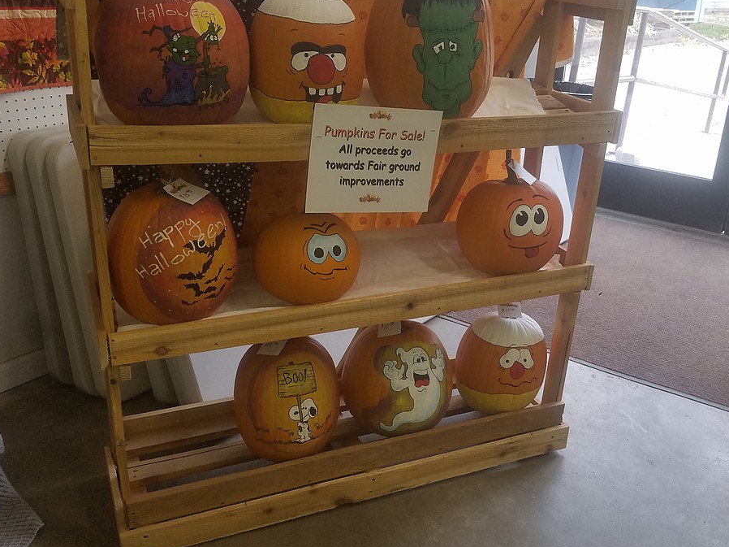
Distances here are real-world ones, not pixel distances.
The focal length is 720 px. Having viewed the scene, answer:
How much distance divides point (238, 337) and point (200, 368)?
0.66 meters

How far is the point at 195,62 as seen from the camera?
1243mm

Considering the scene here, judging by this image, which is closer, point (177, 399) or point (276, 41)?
point (276, 41)

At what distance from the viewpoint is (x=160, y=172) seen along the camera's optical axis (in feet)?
5.04

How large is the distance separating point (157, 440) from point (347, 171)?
87 centimetres

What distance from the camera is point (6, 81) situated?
75.0 inches

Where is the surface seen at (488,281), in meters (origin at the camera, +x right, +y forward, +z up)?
(0.29, 1.67, -0.02)

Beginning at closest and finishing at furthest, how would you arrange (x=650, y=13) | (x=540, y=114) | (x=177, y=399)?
1. (x=540, y=114)
2. (x=177, y=399)
3. (x=650, y=13)

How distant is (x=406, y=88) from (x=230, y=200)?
52 centimetres

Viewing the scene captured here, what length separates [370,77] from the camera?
149 centimetres

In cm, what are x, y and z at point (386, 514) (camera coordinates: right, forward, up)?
(5, 176, -58)

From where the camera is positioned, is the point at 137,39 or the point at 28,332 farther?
the point at 28,332

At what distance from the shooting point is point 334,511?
176cm

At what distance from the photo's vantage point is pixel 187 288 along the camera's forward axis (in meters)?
1.39

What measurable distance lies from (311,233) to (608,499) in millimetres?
1031

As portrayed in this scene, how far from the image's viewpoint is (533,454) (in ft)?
6.43

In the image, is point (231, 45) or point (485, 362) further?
point (485, 362)

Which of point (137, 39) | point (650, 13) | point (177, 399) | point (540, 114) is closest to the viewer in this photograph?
point (137, 39)

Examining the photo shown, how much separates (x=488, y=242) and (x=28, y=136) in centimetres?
126

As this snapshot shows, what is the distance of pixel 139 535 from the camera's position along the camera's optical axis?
1.58 m

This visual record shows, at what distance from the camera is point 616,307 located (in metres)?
2.86

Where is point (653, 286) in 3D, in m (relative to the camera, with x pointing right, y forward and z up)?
(1.24, 3.06, -0.06)

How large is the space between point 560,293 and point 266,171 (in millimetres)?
787
